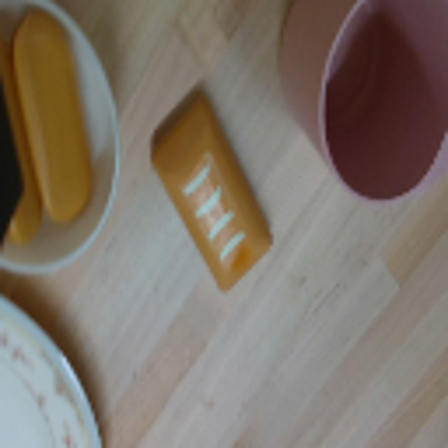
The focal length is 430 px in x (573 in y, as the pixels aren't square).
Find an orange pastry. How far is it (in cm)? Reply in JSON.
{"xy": [211, 215], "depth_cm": 29.3}
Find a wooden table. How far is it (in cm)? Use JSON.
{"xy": [351, 334], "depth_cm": 35.4}
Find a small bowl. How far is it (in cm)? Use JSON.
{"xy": [89, 148], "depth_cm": 29.1}
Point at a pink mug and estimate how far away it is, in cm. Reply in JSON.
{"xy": [376, 96], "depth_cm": 31.1}
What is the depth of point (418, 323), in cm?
35.7
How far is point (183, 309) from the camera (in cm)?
33.1
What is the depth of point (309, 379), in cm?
36.2
